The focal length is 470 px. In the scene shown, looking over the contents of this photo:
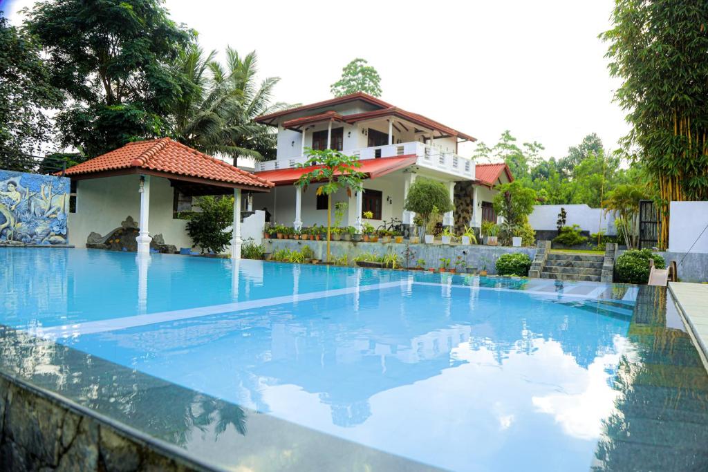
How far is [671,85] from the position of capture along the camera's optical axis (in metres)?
11.7

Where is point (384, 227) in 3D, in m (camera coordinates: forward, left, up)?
(20.98, -1.34, 0.37)

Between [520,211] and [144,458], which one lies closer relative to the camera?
[144,458]

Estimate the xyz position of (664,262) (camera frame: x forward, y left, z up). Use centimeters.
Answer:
(1159, -767, -67)

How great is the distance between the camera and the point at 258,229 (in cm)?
1888

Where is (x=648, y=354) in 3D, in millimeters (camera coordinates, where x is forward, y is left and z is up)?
(3801, -2382, -957)

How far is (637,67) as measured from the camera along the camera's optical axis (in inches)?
479

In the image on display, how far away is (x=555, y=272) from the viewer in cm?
1250

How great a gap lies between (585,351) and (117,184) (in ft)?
54.3

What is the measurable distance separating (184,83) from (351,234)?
11771mm

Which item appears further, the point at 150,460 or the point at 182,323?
the point at 182,323

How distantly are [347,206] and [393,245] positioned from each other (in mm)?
5549

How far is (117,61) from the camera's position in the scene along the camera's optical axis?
65.5 feet

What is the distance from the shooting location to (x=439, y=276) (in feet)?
39.3

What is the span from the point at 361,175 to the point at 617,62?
858 centimetres

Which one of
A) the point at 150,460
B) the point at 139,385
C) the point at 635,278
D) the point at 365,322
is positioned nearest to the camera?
the point at 150,460

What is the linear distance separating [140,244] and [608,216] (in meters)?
20.2

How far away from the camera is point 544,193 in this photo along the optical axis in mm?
29203

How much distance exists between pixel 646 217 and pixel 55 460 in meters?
15.6

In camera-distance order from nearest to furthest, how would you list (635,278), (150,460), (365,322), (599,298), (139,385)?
(150,460)
(139,385)
(365,322)
(599,298)
(635,278)

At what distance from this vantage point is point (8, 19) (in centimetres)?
1680

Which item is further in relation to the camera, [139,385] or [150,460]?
[139,385]

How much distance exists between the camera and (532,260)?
13109 millimetres
